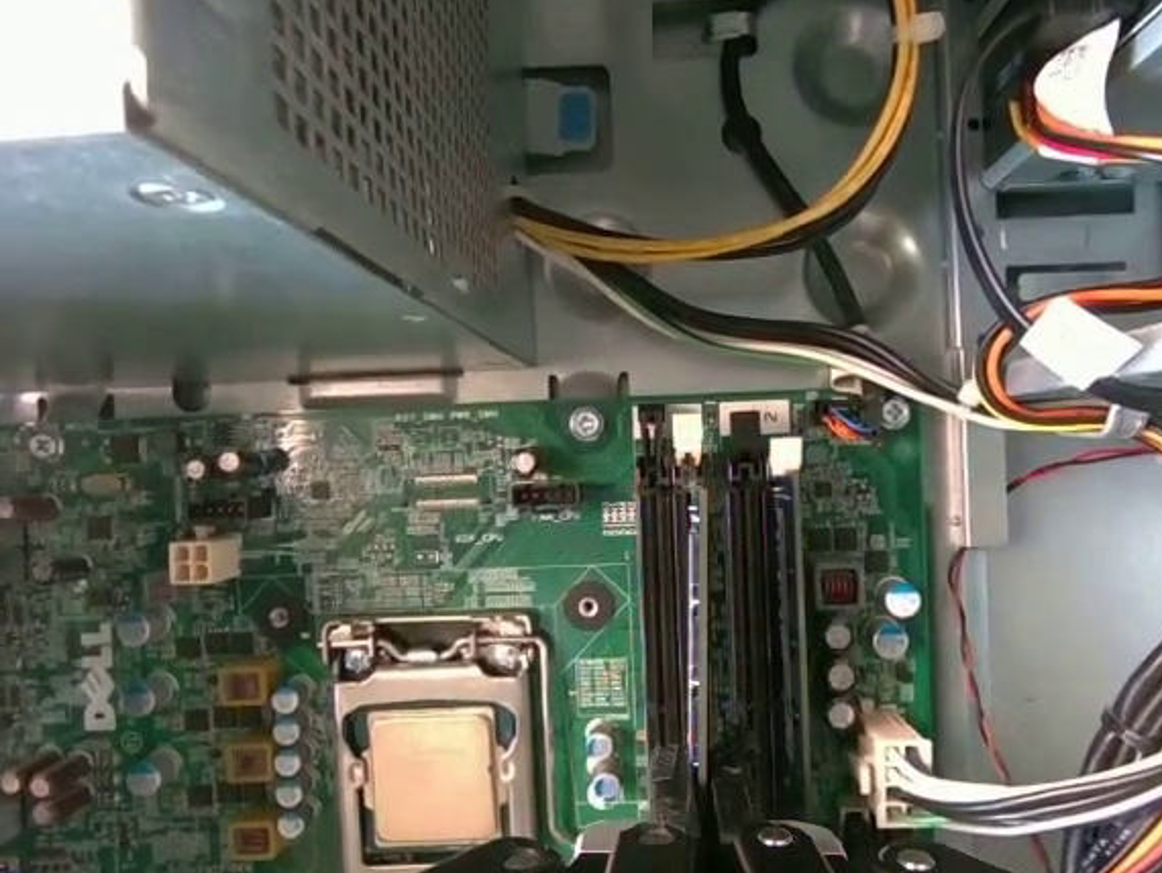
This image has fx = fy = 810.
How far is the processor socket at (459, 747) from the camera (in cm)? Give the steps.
Physical size ≈ 4.7 cm
Endpoints: (339, 759), (535, 741)
Apparent size = √((535 - 339)² + (759 - 741)²) = 197 px
Distance = focal length · physical size / apparent size = 810 · 4.7 / 197 = 19.3 cm
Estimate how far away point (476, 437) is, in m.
0.193
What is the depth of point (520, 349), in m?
0.183
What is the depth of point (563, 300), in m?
0.200
